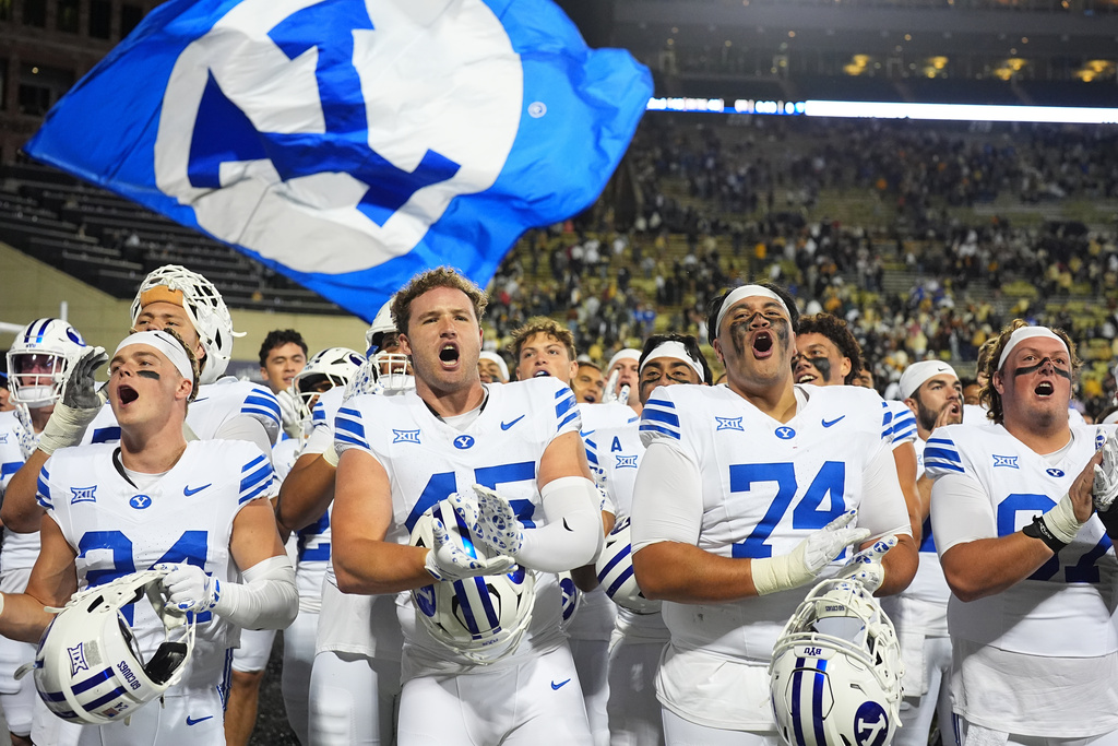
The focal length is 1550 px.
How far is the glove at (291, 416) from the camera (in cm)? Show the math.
Endpoints: (286, 389), (296, 438)
Real size ≈ 17.0 cm
Apparent size = √((296 - 286)² + (438 - 389)²) = 50 px
Distance = focal length · real size / apparent size = 1550 · 17.0 / 50 = 527.0 cm
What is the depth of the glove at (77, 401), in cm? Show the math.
Endpoints: (103, 347), (50, 455)
Real size ≈ 27.9 cm
Apparent size = √((103 - 50)² + (455 - 347)²) = 120 px
Distance = focal length · real size / apparent size = 1550 · 27.9 / 120 = 360.4 cm
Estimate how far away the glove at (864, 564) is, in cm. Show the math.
Endpoints: (896, 535), (868, 591)
Real size ≈ 12.5 cm
Apparent size = √((896 - 868)² + (591 - 535)²) = 63 px
Distance = focal length · real size / apparent size = 1550 · 12.5 / 63 = 307.5 cm
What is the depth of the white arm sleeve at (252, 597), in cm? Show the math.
Endpoints: (210, 610), (298, 610)
Real size ≈ 18.3 cm
Apparent size = 298 - 210 = 88 px
Distance = focal length · real size / apparent size = 1550 · 18.3 / 88 = 322.3 cm
